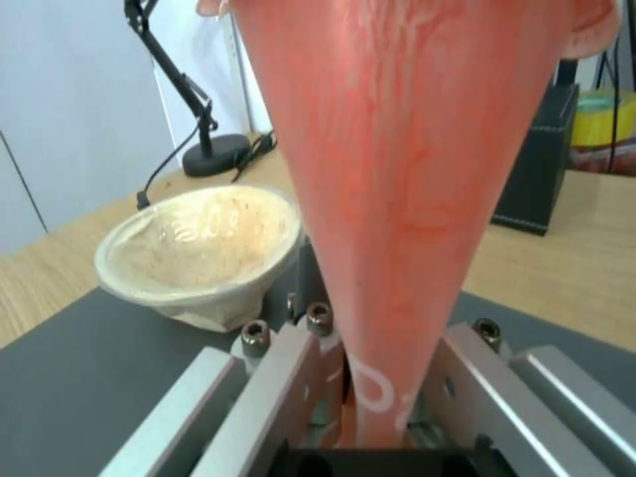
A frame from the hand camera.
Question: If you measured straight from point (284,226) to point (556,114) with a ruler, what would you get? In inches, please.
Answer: 10.5 in

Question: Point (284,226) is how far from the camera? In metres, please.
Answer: 0.279 m

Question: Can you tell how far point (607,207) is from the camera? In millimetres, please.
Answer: 333 mm

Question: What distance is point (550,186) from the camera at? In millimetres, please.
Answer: 310 mm

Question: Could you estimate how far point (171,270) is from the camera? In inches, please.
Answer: 12.8 in

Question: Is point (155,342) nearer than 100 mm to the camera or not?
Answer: no

